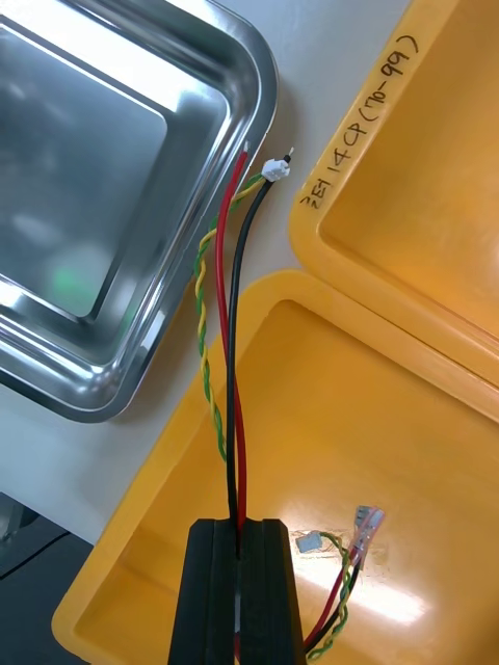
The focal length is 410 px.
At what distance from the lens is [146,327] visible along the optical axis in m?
0.262

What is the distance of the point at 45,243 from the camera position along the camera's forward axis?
27.5 centimetres

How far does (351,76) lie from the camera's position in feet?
0.750

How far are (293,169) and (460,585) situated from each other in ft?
1.067

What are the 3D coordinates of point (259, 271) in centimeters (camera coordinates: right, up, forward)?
(1.2, 3.9, 26.4)

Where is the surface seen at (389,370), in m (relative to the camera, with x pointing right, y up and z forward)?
(0.098, -0.025, 0.270)

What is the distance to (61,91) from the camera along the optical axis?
248 millimetres

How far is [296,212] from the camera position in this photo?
188 mm

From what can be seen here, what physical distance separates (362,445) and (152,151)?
9.40 inches

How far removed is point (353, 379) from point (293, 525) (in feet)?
0.412

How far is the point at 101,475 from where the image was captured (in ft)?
1.056

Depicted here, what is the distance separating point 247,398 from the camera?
28.7 centimetres

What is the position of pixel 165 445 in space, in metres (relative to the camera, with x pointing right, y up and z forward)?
(-0.042, -0.064, 0.232)

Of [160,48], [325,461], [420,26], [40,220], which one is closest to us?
[420,26]

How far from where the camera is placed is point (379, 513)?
0.299 m

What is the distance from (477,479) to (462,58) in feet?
0.861

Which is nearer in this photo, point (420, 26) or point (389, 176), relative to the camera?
point (420, 26)

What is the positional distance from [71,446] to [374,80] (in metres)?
0.308

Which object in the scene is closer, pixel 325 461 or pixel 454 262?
pixel 454 262

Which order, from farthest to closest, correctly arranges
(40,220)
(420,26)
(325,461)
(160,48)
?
(325,461)
(40,220)
(160,48)
(420,26)

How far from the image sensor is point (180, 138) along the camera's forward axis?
0.813 feet

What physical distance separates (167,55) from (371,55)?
11.5cm

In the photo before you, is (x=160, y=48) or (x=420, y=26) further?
(x=160, y=48)
